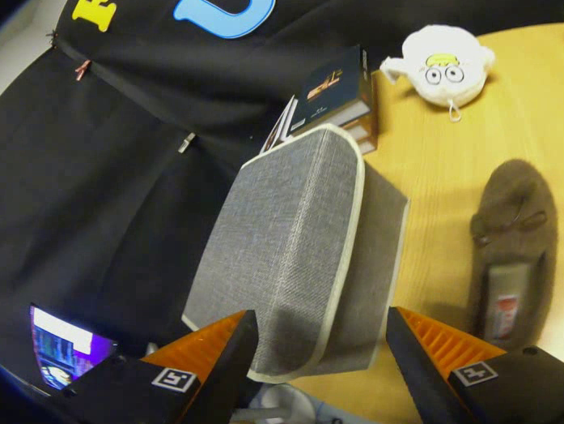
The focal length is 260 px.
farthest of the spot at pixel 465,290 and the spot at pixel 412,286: the spot at pixel 412,286
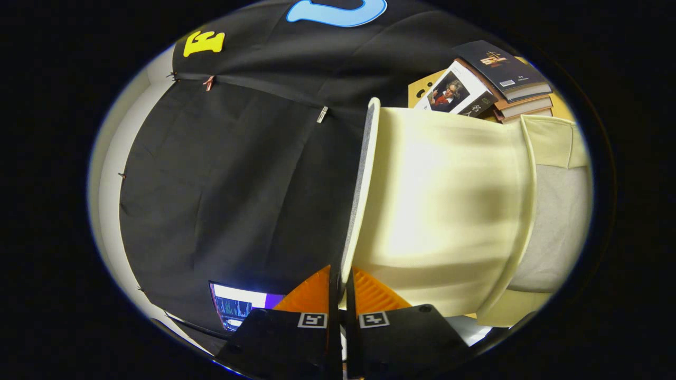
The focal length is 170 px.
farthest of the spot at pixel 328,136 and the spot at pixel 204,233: the spot at pixel 328,136
